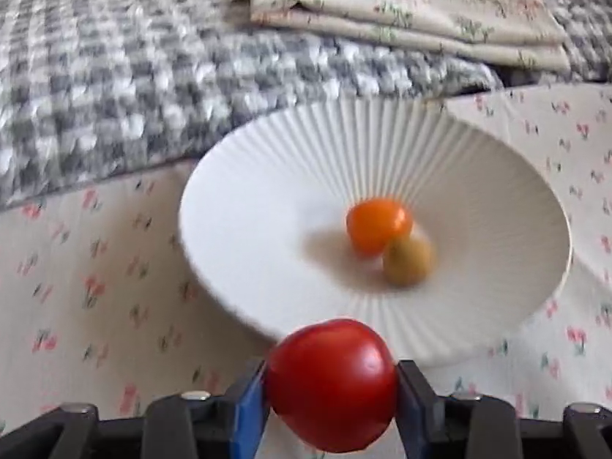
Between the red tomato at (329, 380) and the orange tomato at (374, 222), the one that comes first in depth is the red tomato.
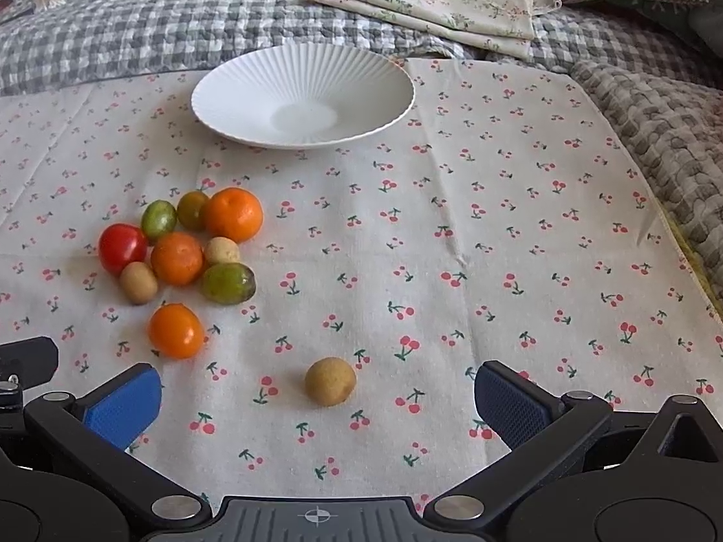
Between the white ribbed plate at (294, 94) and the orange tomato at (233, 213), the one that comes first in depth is the orange tomato.
